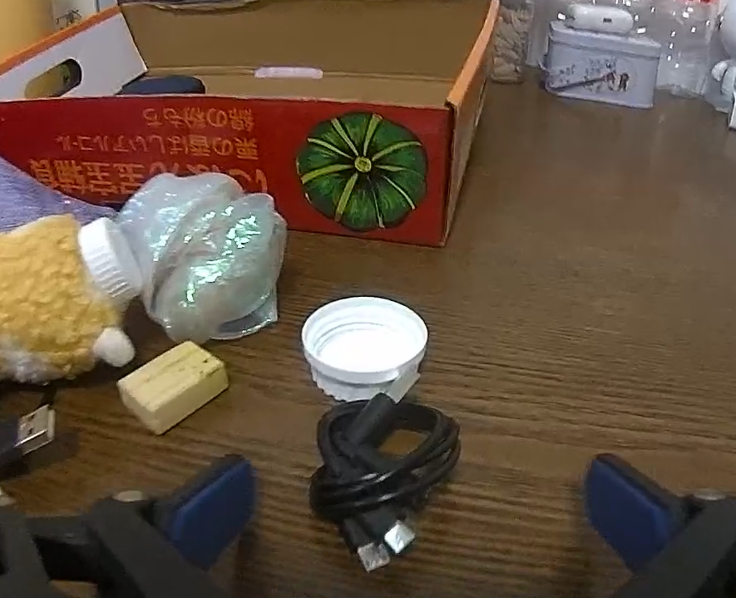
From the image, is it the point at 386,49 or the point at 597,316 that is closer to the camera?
the point at 597,316

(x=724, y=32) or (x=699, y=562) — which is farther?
(x=724, y=32)

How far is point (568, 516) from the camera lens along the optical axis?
0.527 ft

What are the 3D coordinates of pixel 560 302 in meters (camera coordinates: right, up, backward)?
(0.080, -0.001, -0.249)

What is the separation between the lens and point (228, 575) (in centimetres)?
14.7

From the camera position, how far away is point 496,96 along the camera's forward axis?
1.676 ft

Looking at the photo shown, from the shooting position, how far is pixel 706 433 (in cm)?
18.4

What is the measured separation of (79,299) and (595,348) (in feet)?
0.606

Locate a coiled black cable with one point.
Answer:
(383, 462)

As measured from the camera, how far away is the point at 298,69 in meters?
0.475

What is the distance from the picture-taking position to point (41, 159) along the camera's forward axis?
30.8cm

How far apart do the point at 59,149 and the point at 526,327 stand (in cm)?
25.5

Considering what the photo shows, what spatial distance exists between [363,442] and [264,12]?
400 mm

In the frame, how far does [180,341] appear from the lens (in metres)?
0.212

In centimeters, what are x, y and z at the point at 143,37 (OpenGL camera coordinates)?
(-20.1, 22.9, -48.7)

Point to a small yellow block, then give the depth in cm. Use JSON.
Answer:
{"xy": [173, 384], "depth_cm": 19.0}

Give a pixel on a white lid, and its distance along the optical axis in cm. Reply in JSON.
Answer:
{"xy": [365, 340], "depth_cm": 20.0}

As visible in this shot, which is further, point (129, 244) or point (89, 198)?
point (89, 198)

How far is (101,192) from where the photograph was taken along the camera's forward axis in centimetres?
31.4

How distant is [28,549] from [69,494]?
108mm

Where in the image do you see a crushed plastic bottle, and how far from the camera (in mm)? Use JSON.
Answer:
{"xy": [206, 263], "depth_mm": 207}
